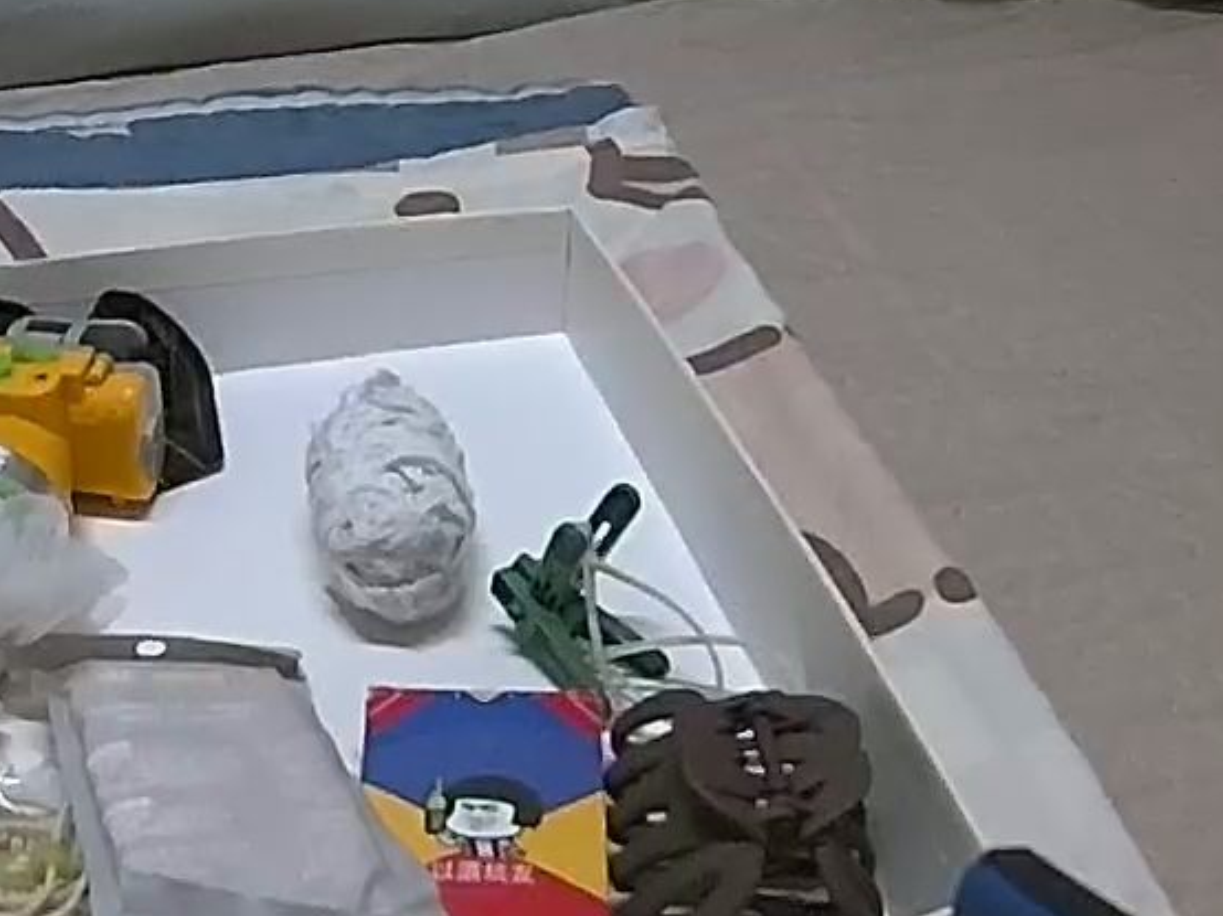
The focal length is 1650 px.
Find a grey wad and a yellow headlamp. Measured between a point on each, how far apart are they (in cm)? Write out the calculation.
Grey wad: pixel (387, 506), depth ≈ 46.0 cm
Yellow headlamp: pixel (45, 429), depth ≈ 48.6 cm
Offset in the image plane ≈ 10.6 cm
Depth offset = 48.6 - 46.0 = 2.6 cm
Total distance = √(offset in the image plane² + depth offset²) = √(10.6² + 2.6²) = 10.9 cm
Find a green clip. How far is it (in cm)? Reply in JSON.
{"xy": [568, 583], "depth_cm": 45.3}
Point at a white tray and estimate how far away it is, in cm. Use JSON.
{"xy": [689, 429], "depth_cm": 50.1}
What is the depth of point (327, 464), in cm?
48.0
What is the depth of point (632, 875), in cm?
37.4
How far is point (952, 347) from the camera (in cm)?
62.0
